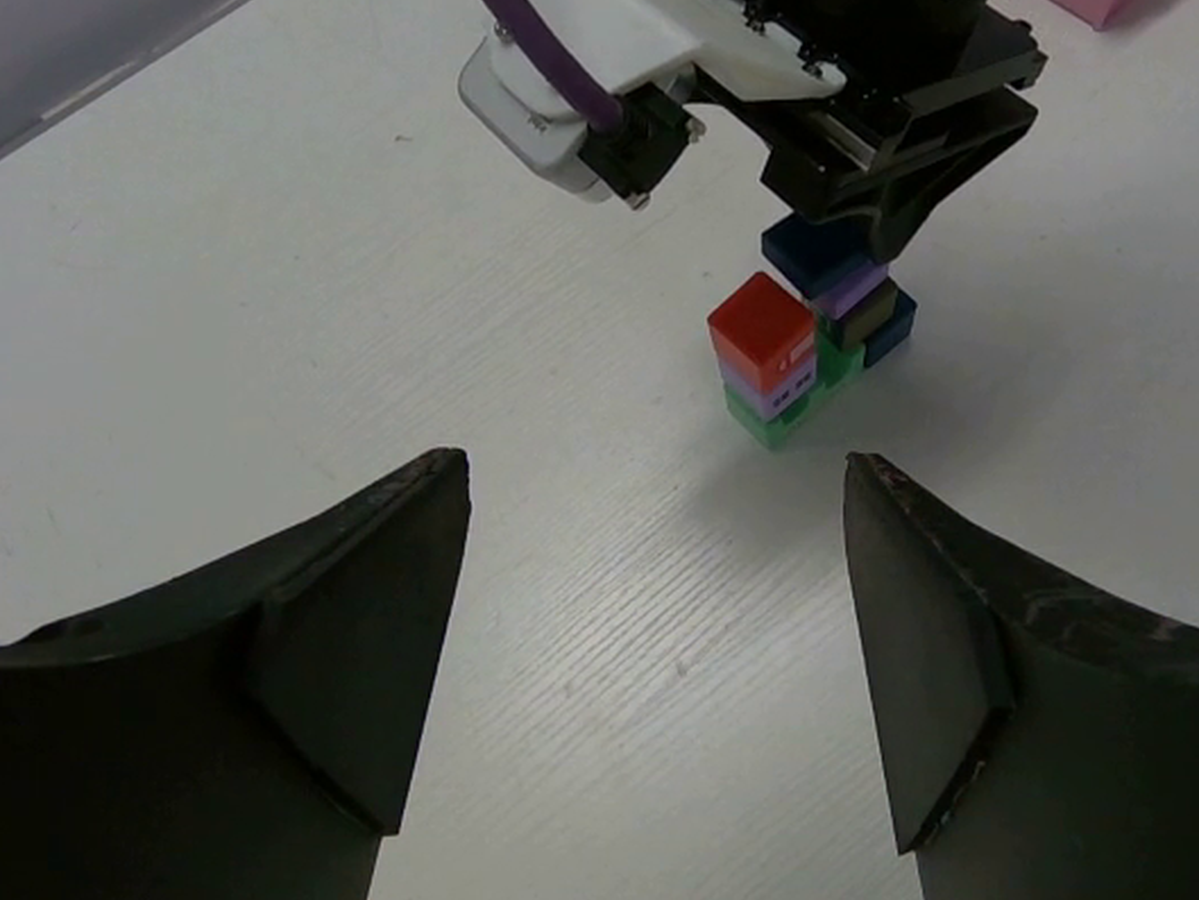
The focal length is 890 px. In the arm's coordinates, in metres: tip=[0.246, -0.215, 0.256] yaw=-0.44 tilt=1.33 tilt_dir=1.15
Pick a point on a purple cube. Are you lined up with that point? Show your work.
Purple cube: pixel (769, 406)
Where the gripper would land if lowered straight down: (725, 665)
Offset right in the picture ≈ 0.022 m
Offset up in the picture ≈ 0.094 m
Picture right, in the arm's axes = (cos(yaw), sin(yaw)) = (cos(-0.44), sin(-0.44)) = (0.905, -0.426)
Picture up, in the arm's axes = (-sin(yaw), cos(yaw)) = (0.426, 0.905)
Move = offset right * picture right + offset up * picture up = 0.022 * (0.905, -0.426) + 0.094 * (0.426, 0.905) = (0.060, 0.076) m
New position = tip + move = (0.246, -0.215) + (0.060, 0.076) = (0.306, -0.139) m
Distance to move = sqrt(0.060^2 + 0.076^2) = 0.097 m
Lined up (within 0.02 m)? 0.097 >= 0.02, so no
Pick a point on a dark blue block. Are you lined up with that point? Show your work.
Dark blue block: pixel (814, 255)
Where the gripper would land if lowered straight down: (725, 665)
Offset right in the picture ≈ 0.041 m
Offset up in the picture ≈ 0.135 m
Picture right, in the arm's axes = (cos(yaw), sin(yaw)) = (cos(-0.44), sin(-0.44)) = (0.905, -0.426)
Picture up, in the arm's axes = (-sin(yaw), cos(yaw)) = (0.426, 0.905)
Move = offset right * picture right + offset up * picture up = 0.041 * (0.905, -0.426) + 0.135 * (0.426, 0.905) = (0.095, 0.105) m
New position = tip + move = (0.246, -0.215) + (0.095, 0.105) = (0.341, -0.110) m
Distance to move = sqrt(0.095^2 + 0.105^2) = 0.142 m
Lined up (within 0.02 m)? 0.142 >= 0.02, so no
